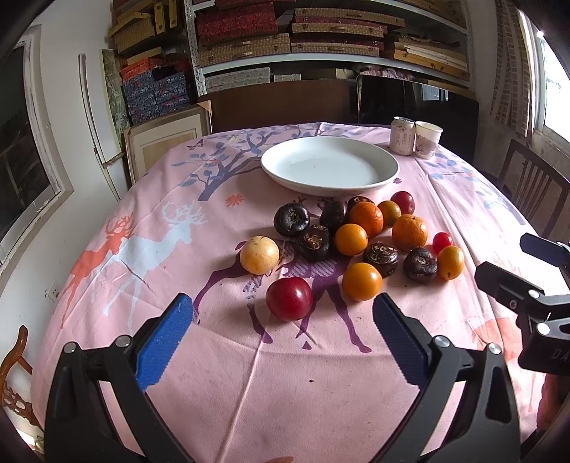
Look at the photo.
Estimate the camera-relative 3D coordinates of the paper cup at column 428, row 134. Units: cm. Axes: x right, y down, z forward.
(34.6, -23.8, 39.3)
